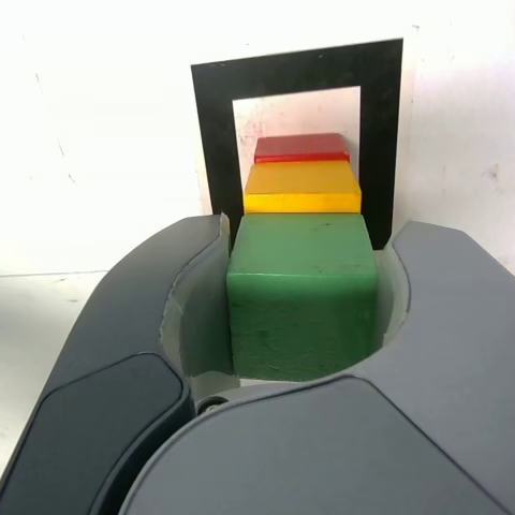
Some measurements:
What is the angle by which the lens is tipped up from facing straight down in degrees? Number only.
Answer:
28
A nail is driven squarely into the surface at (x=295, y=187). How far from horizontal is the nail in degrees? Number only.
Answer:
0
